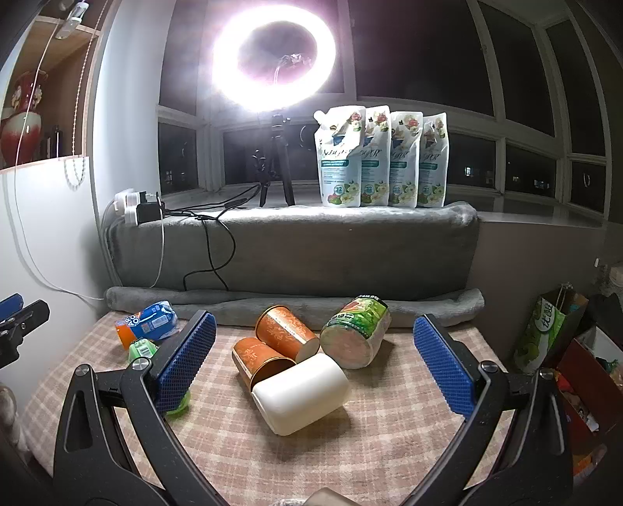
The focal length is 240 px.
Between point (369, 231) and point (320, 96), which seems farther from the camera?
point (320, 96)

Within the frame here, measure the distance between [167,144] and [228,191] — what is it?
409 mm

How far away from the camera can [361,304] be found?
13.55 inches

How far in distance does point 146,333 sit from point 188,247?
18.7 cm

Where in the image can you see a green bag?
[541, 331]

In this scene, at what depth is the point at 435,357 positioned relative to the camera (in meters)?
0.08

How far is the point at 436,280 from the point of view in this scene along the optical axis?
41.6 centimetres

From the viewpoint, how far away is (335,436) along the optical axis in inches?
8.18

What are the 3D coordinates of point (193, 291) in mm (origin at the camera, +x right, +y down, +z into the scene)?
(-245, 93, 441)

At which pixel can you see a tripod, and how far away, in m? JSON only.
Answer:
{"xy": [278, 151], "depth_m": 0.457}

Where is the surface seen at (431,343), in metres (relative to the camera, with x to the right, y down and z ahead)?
(0.051, 0.042, 0.088)

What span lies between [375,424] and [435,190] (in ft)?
1.54

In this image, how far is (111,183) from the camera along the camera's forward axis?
470 millimetres

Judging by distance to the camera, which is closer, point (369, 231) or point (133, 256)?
point (369, 231)

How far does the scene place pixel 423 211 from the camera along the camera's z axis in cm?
39.8

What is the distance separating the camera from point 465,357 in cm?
7.0

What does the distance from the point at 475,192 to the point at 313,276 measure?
3.749ft

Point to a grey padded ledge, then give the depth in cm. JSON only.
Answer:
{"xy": [312, 249], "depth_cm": 41.1}

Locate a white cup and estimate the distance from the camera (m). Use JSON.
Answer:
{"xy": [301, 393], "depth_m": 0.211}

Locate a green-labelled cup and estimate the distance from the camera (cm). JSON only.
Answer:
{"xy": [356, 337], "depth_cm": 28.7}

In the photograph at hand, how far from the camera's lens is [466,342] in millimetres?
324

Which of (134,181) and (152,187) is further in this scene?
(152,187)
